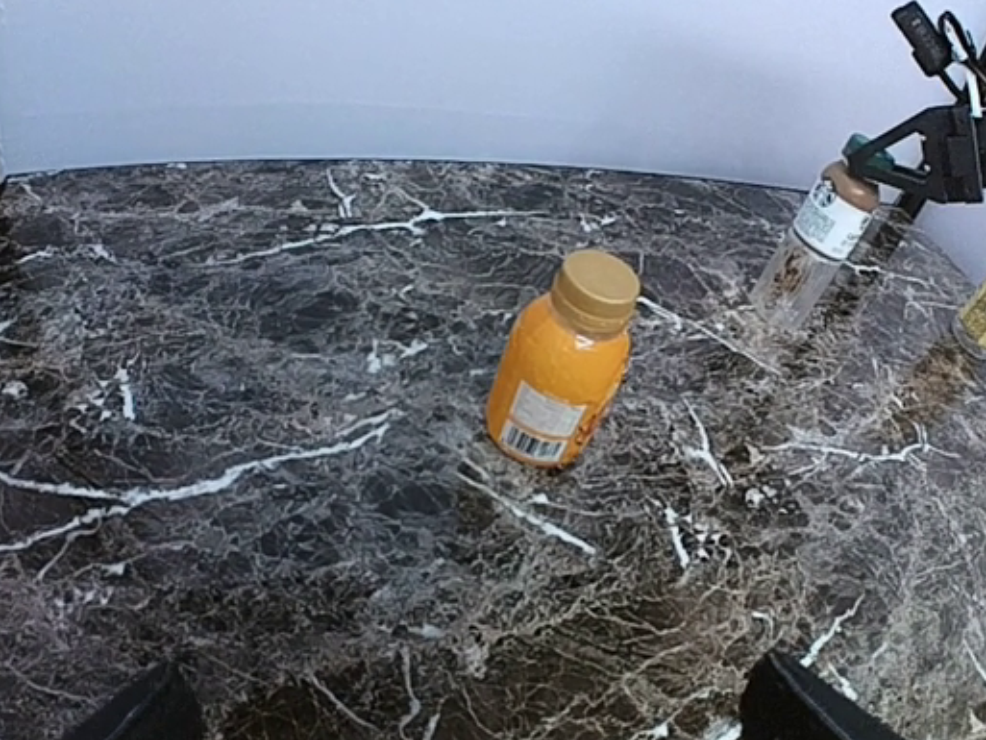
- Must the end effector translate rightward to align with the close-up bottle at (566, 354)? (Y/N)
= Y
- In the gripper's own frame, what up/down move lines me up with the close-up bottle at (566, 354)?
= down 3.9 centimetres
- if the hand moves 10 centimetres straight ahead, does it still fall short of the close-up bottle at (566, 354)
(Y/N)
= Y
